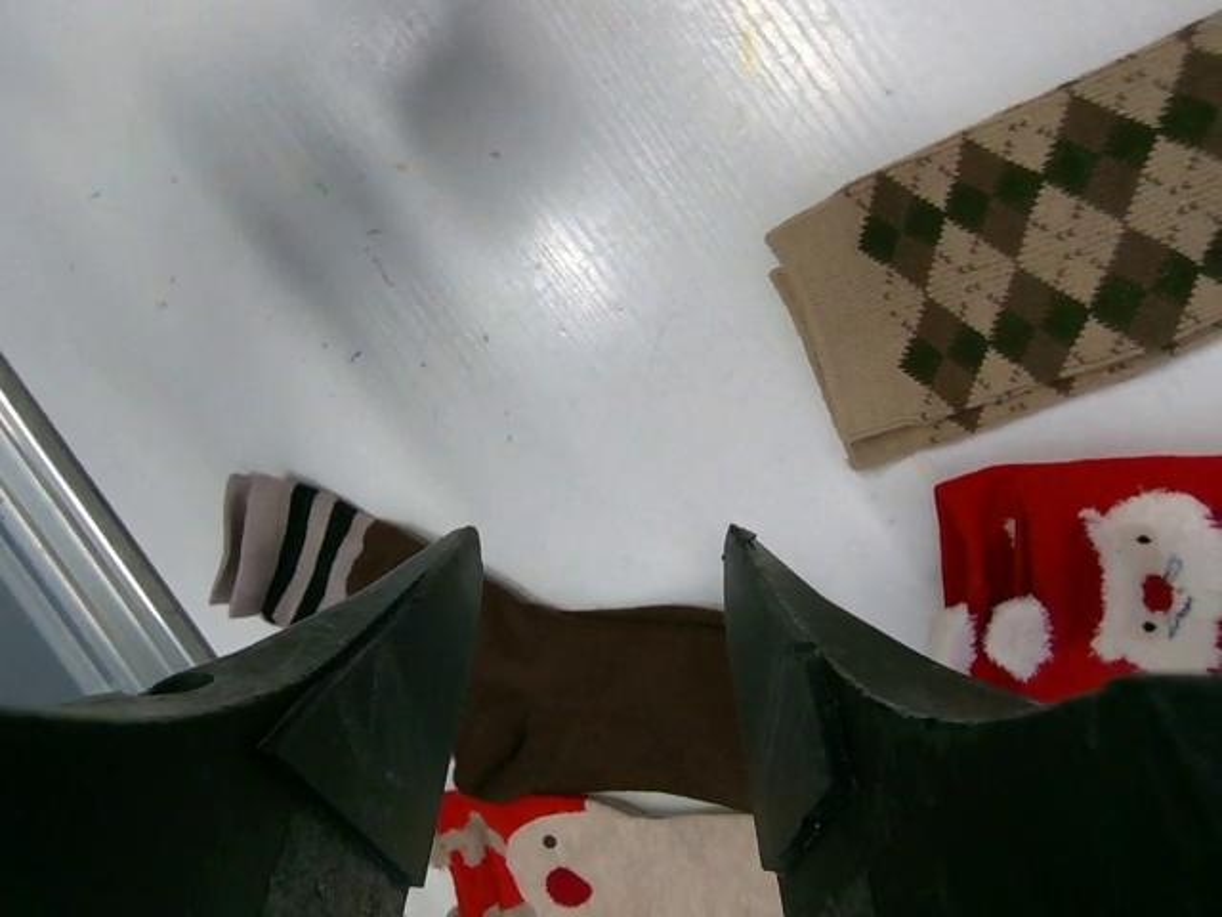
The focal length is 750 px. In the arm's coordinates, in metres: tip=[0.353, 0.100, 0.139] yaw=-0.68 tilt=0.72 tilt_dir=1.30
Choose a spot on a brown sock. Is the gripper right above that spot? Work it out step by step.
Brown sock: at (587, 702)
Spot straight below the gripper: (733, 430)
Offset right in the picture ~ -0.056 m
Offset up in the picture ~ -0.115 m
Picture right, in the arm's axes = (cos(yaw), sin(yaw)) = (cos(-0.68), sin(-0.68)) = (0.778, -0.629)
Picture up, in the arm's axes = (-sin(yaw), cos(yaw)) = (0.629, 0.778)
Move = offset right * picture right + offset up * picture up = -0.056 * (0.778, -0.629) + (-0.115) * (0.629, 0.778) = (-0.116, -0.054) m
New position = tip + move = (0.353, 0.100) + (-0.116, -0.054) = (0.237, 0.046) m
Length of the move = sqrt((-0.116)**2 + (-0.054)**2) = 0.128 m
Lined up (within 0.02 m)? 0.128 >= 0.02, so no
